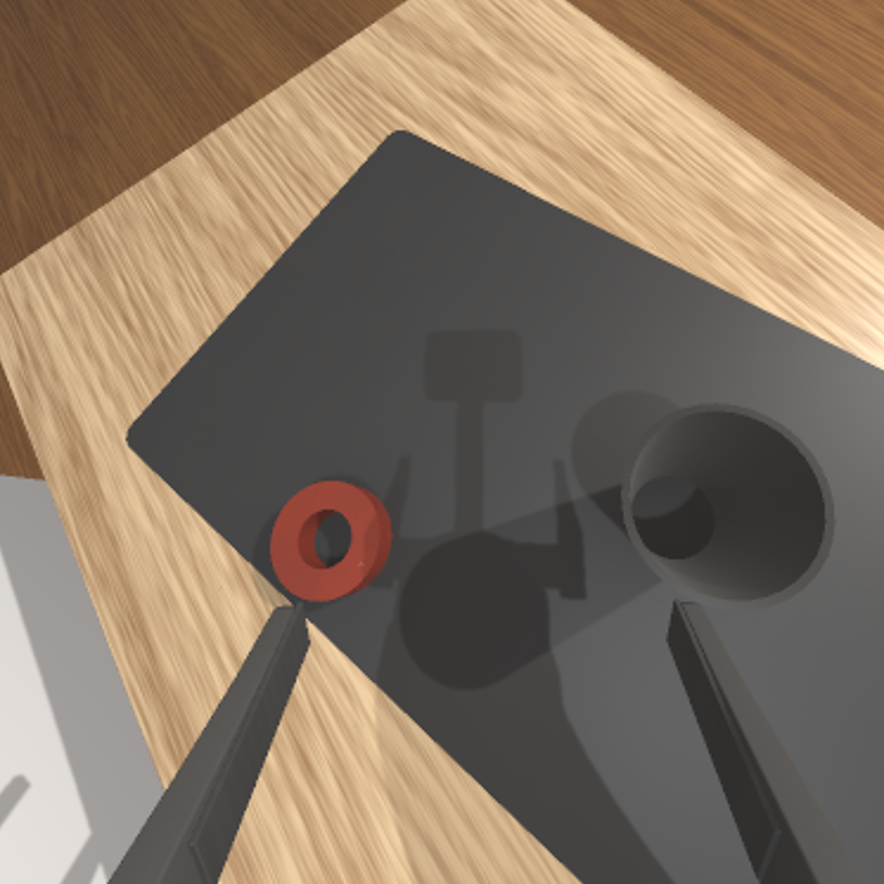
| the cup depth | 24.7 cm |
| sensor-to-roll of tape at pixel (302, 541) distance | 28.2 cm |
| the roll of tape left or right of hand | Left |
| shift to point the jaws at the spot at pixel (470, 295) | Left 1.4 cm, up 1.4 cm |
